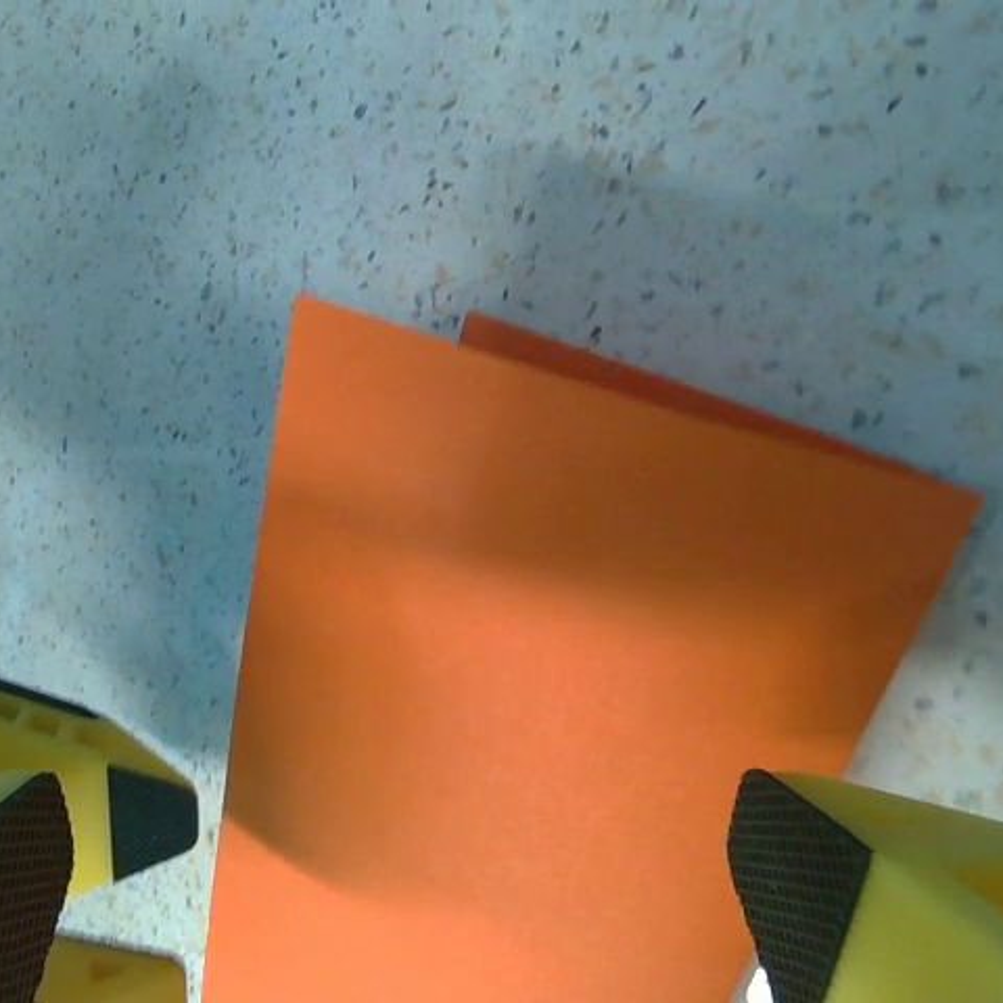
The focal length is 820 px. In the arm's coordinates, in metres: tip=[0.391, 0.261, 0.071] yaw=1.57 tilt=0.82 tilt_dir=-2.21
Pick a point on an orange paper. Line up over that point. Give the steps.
Orange paper: at (554, 600)
Spot straight below the gripper: (590, 727)
Error right in the picture ≈ -0.005 m
Error up in the picture ≈ 0.020 m
Picture right, in the arm's axes = (cos(yaw), sin(yaw)) = (cos(1.57), sin(1.57)) = (0.001, 1.000)
Picture up, in the arm's axes = (-sin(yaw), cos(yaw)) = (-1.000, 0.001)
Move = error right * picture right + error up * picture up = -0.005 * (0.001, 1.000) + 0.020 * (-1.000, 0.001) = (-0.020, -0.005) m
Goal = tip + move = (0.391, 0.261) + (-0.020, -0.005) = (0.371, 0.256) m
Length of the move = sqrt((-0.020)^2 + (-0.005)^2) = 0.021 m
Lined up before moving (within 0.02 m)? 0.021 >= 0.02, so no
